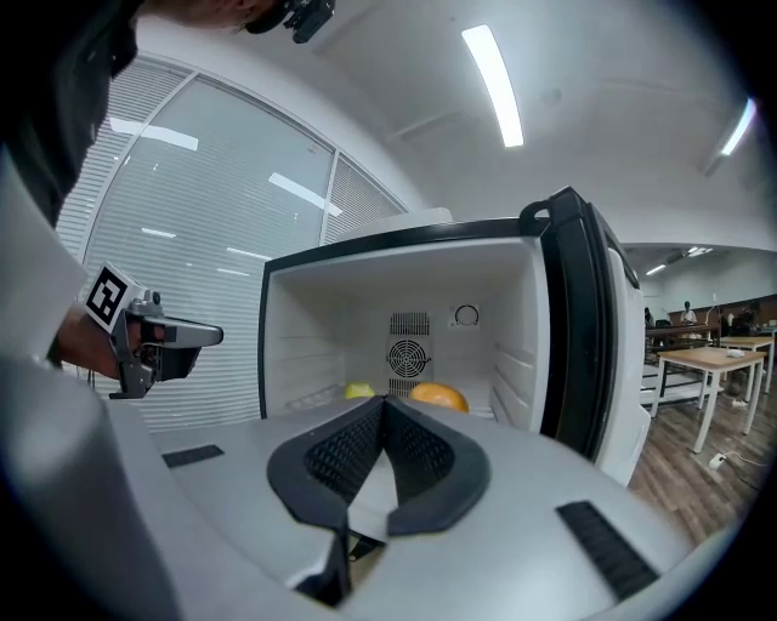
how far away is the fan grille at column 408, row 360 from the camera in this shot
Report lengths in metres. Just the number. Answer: 0.380
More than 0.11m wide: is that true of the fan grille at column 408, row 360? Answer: No.
